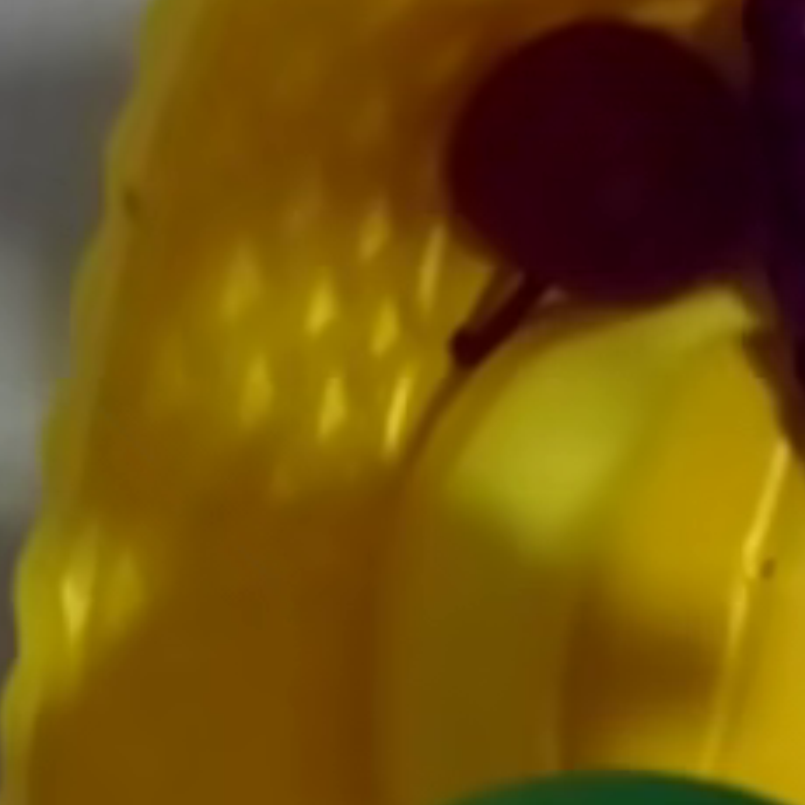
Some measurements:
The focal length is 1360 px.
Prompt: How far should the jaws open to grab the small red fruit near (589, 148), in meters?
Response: 0.050 meters

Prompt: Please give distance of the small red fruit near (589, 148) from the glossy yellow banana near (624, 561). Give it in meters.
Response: 0.071 meters

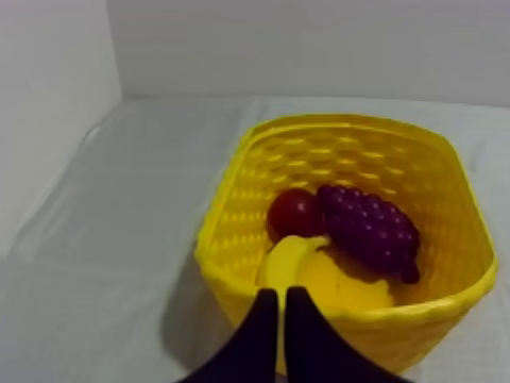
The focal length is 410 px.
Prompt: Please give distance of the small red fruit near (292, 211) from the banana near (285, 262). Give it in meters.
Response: 0.056 meters

